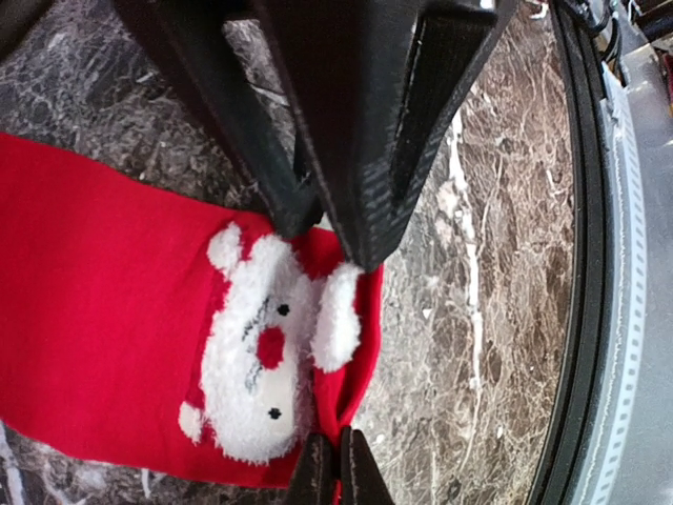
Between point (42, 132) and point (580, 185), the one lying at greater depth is point (580, 185).
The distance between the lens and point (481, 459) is 13 cm.
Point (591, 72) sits 23 cm from the camera.
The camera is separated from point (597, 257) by 18 cm.
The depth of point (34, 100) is 8 cm.
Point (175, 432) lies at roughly 8 cm from the camera.
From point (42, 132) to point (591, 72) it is 37 cm.
